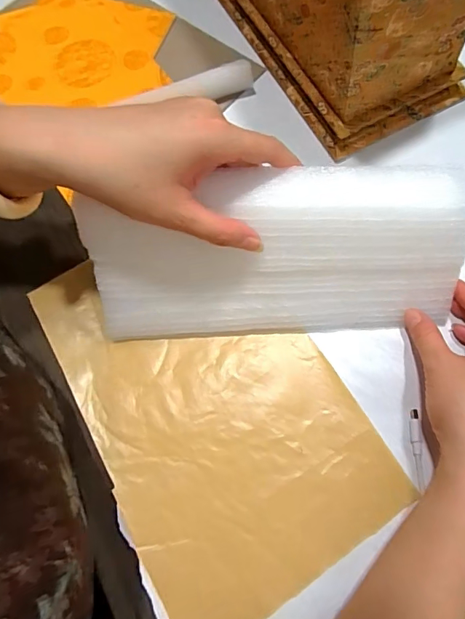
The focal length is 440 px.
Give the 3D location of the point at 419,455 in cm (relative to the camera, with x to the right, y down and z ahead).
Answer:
(14.0, 10.4, 31.3)

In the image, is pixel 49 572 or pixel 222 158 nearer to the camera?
pixel 49 572

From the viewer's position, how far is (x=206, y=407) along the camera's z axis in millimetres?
353

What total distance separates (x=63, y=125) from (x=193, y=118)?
7.0cm

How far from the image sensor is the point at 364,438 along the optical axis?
1.067ft

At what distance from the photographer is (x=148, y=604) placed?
0.322 metres

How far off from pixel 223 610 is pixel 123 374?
177 millimetres

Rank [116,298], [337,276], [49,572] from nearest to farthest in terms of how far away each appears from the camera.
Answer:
1. [49,572]
2. [337,276]
3. [116,298]

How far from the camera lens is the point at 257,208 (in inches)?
11.42

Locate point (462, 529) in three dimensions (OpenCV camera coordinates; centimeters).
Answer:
(12.9, 12.0, 23.6)

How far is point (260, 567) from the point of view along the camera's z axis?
319 mm

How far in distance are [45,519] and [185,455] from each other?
0.399 feet

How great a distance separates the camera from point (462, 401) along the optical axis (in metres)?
0.256

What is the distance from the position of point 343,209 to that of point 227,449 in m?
0.195

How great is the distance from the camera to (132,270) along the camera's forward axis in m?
0.336

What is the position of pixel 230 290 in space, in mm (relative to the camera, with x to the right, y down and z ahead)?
(3, -17, 339)

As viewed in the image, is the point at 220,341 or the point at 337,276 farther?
the point at 220,341

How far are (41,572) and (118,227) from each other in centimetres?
19.4

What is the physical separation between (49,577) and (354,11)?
0.356 m

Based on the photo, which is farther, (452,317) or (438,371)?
(452,317)

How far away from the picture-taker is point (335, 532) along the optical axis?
315mm

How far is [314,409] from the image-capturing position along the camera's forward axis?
33.9cm

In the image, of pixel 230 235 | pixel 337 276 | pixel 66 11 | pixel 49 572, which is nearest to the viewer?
pixel 49 572
